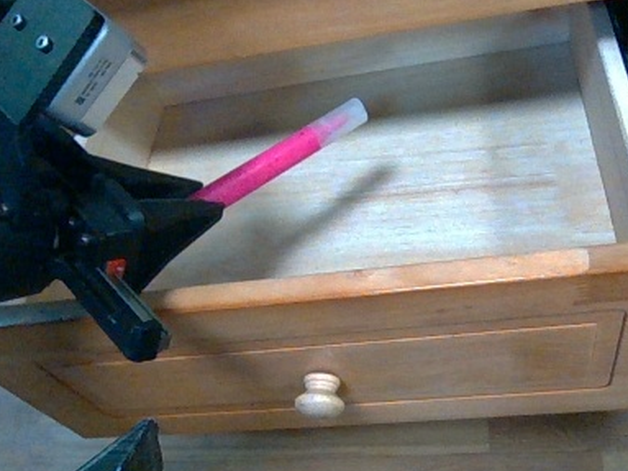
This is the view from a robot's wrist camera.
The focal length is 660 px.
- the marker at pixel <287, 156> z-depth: 37.3cm
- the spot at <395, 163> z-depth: 45.9cm
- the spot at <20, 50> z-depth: 24.2cm
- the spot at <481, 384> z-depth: 32.2cm
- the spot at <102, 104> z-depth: 25.5cm
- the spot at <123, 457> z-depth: 8.6cm
